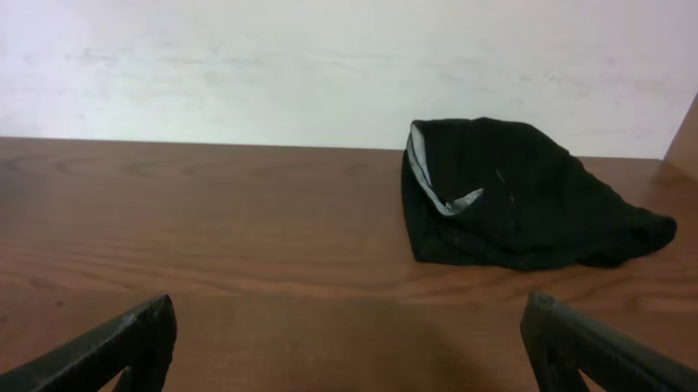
Question: What is the depth value of point (132, 254)? [mm] A rough figure will do. Just the number.
Answer: 365

Question: What is the depth value of the pale wall at (328, 65)? [mm] A rough figure will do. Just the number.
Answer: 552

Question: What is the depth value of point (212, 255)? [mm] A rough figure will do. Just the number.
Answer: 367

Question: What is the depth value of point (29, 170)? [mm] A rough figure will do. Just the number.
Answer: 516

Question: What is the depth value of point (190, 296)? [mm] A rough figure will do. Just the number.
Answer: 318

Question: What is the depth value of point (599, 142)? [mm] A rough figure will do. Just the number.
Answer: 605

Question: Camera-to-point (578, 56) range? [mm] A rough figure will do. Just the number.
Answer: 537

